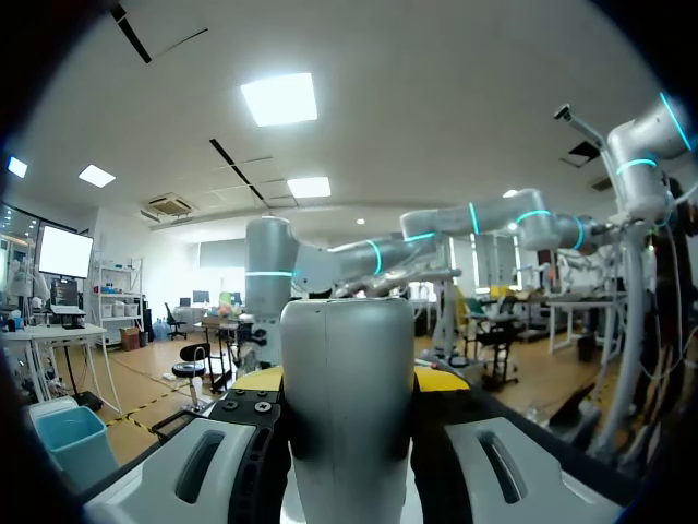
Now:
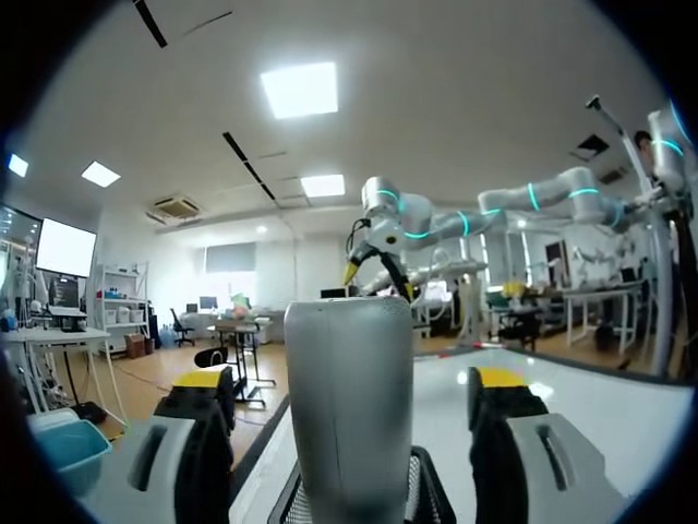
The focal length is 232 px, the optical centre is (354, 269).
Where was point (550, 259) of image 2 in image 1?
[540, 263]
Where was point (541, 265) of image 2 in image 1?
[529, 270]
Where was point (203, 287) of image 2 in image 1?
[196, 281]
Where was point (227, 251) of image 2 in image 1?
[219, 247]
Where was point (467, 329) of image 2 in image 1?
[440, 333]
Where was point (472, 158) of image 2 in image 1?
[457, 163]
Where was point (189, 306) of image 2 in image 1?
[182, 300]
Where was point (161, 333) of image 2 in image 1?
[155, 326]
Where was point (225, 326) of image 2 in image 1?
[210, 323]
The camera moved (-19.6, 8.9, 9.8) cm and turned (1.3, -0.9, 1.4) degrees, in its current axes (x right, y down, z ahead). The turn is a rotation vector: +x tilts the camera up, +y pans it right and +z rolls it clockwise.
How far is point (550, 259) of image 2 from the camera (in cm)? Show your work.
Same point in image 1: (540, 263)
Lens distortion: too large to triangulate
Depth by eye ~ 403.5 cm
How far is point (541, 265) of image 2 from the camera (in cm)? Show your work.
Same point in image 1: (529, 270)
Lens distortion: too large to triangulate
Depth by eye ~ 402.4 cm
